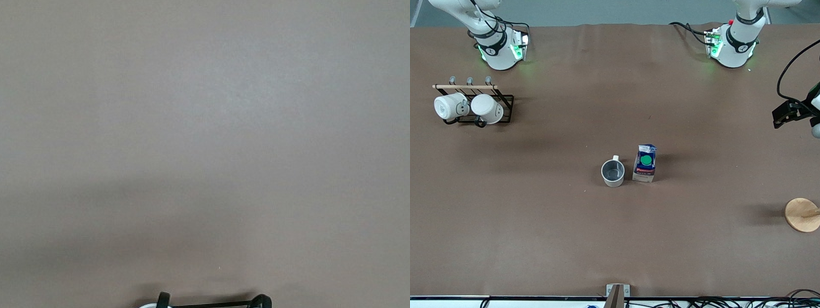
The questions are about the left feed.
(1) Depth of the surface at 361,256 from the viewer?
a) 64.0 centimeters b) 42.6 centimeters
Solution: a
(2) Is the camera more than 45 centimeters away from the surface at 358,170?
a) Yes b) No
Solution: a
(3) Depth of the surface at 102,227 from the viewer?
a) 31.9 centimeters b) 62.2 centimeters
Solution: b
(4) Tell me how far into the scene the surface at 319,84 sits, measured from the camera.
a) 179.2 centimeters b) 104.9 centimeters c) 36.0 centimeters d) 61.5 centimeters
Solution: d
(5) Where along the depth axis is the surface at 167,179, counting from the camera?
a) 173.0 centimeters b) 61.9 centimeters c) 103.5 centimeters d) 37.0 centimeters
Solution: b
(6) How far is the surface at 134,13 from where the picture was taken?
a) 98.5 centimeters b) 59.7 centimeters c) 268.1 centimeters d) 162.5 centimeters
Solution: b
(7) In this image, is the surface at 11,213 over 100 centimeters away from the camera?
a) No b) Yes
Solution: a
